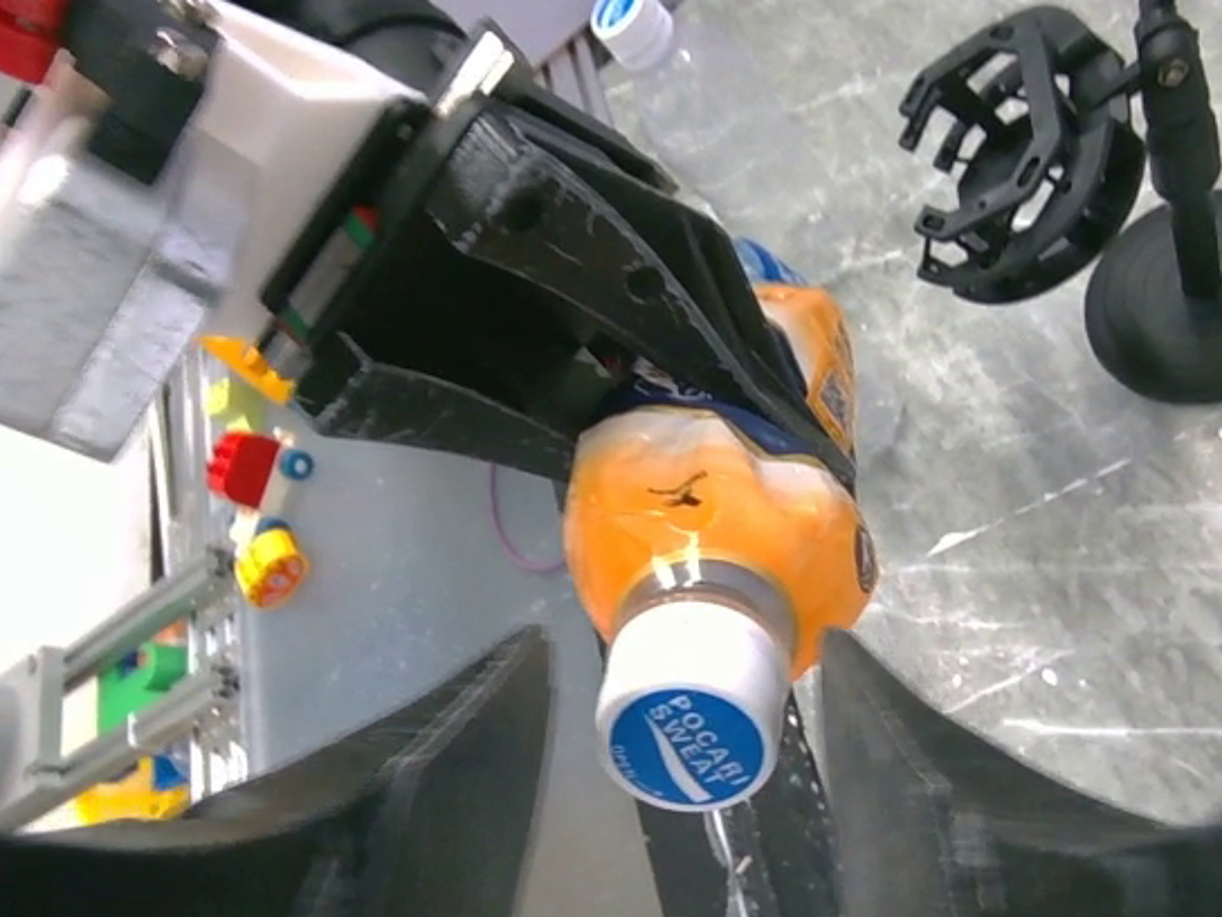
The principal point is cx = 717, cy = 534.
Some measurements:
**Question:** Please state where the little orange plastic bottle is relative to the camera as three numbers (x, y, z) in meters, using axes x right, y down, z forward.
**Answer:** (0.000, 0.002, 0.155)

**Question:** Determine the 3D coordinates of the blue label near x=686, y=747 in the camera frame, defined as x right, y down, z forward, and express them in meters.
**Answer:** (-0.004, 0.033, 0.137)

